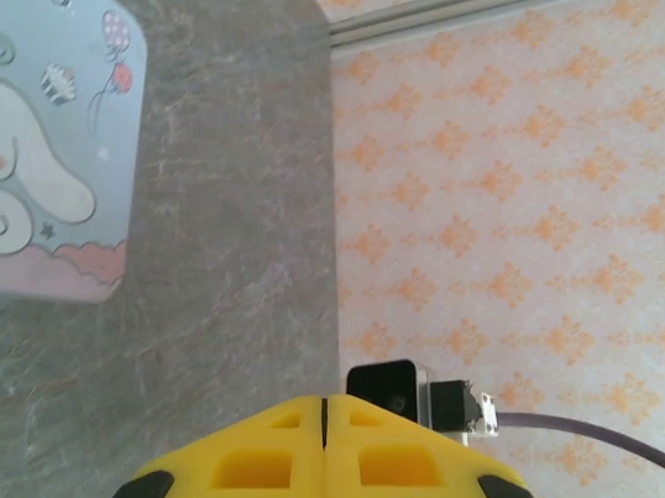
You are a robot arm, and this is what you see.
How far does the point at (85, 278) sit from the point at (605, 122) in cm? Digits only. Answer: 65.9
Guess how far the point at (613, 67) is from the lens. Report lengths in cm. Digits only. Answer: 63.7
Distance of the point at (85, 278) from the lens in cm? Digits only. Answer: 17.9
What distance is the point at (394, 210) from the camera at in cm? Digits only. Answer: 71.4
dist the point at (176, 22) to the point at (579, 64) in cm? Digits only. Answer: 53.8
